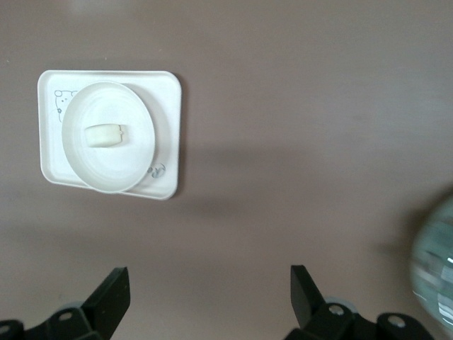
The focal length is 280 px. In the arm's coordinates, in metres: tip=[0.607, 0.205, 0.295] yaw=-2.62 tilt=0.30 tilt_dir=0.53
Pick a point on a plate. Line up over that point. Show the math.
Plate: pixel (106, 168)
Spot straight below the gripper: (273, 187)
Gap right in the image ≈ -0.318 m
Gap up in the image ≈ 0.023 m
Image right, in the arm's axes = (cos(yaw), sin(yaw)) = (cos(-2.62), sin(-2.62)) = (-0.867, -0.498)
Image up, in the arm's axes = (-sin(yaw), cos(yaw)) = (0.498, -0.867)
Move = gap right × image right + gap up × image up = -0.318 × (-0.867, -0.498) + 0.023 × (0.498, -0.867) = (0.287, 0.138) m
Goal = tip + move = (0.607, 0.205) + (0.287, 0.138) = (0.894, 0.343) m
Length of the move = √(0.287² + 0.138²) = 0.318 m
Lined up to begin with (within 0.02 m)? 0.318 ≥ 0.02, so no
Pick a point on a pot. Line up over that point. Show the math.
Pot: pixel (434, 269)
Spot straight below the gripper: (273, 187)
Gap right in the image ≈ 0.195 m
Gap up in the image ≈ -0.073 m
Image right, in the arm's axes = (cos(yaw), sin(yaw)) = (cos(-2.62), sin(-2.62)) = (-0.867, -0.498)
Image up, in the arm's axes = (-sin(yaw), cos(yaw)) = (0.498, -0.867)
Move = gap right × image right + gap up × image up = 0.195 × (-0.867, -0.498) + (-0.073) × (0.498, -0.867) = (-0.205, -0.034) m
Goal = tip + move = (0.607, 0.205) + (-0.205, -0.034) = (0.402, 0.171) m
Length of the move = √((-0.205)² + (-0.034)²) = 0.208 m
Lined up to begin with (within 0.02 m)? 0.208 ≥ 0.02, so no
